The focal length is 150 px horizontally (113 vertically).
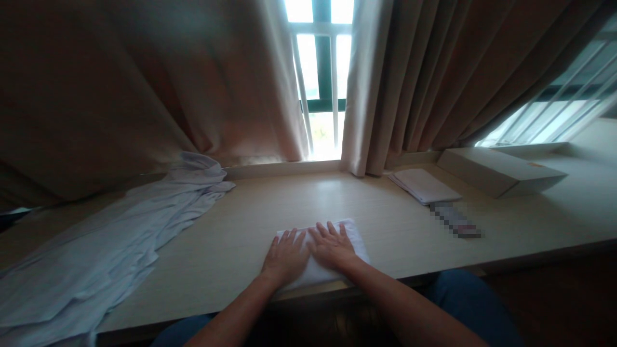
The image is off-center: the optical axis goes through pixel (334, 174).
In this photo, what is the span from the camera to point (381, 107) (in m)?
0.534

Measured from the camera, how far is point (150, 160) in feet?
2.406

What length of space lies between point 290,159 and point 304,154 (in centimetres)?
7.9

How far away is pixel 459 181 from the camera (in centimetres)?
77.7

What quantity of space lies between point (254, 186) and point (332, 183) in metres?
0.389

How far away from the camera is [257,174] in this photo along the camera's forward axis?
78.3 cm

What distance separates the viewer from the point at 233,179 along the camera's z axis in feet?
2.511

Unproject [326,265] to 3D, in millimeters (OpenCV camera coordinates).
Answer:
(-19, 288, 363)

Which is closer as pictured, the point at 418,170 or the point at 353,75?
the point at 353,75

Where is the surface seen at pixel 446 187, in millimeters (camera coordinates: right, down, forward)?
(459, 70, 622)

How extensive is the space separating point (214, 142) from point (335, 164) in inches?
22.35

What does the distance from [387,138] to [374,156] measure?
11.0 centimetres

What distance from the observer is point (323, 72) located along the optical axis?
0.605 m

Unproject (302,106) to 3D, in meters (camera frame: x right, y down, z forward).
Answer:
(-0.138, -0.394, 0.659)

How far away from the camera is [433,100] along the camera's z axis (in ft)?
2.032

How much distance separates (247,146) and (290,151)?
200 mm

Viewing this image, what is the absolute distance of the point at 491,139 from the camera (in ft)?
5.275

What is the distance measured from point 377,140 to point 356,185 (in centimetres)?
29.6

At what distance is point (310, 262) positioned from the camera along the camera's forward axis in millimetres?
375
